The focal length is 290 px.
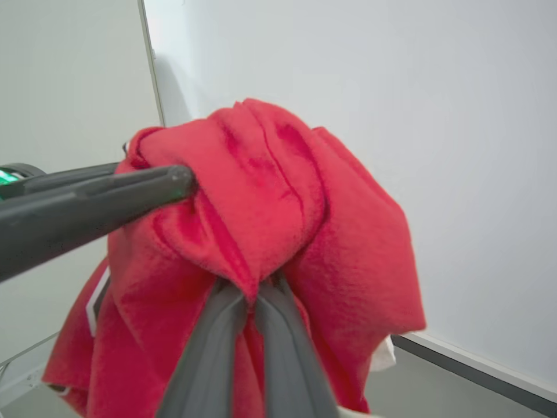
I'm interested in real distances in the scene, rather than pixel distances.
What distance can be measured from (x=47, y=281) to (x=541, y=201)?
960mm

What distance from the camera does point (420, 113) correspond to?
530mm

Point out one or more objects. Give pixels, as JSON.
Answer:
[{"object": "red cloth", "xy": [279, 174]}]

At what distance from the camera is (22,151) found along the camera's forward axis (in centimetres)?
52.1

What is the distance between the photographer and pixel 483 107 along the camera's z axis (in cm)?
47.1

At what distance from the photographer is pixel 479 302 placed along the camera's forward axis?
1.854 feet

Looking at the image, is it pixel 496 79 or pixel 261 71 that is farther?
pixel 261 71

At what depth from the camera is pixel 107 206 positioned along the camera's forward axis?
7.0cm

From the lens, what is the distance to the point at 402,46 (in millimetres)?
514

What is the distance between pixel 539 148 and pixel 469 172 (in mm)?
96

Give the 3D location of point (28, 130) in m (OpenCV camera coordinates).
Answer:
(-0.497, -0.158, 0.526)

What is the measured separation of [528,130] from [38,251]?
1.918 ft

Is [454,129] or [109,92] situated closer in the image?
[454,129]

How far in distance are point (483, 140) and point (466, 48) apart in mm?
143

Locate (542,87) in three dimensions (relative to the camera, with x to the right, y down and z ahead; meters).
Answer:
(0.366, -0.169, 0.419)

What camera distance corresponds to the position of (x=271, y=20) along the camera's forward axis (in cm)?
65.2

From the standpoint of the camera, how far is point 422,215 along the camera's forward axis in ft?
1.916

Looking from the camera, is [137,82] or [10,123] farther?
[137,82]
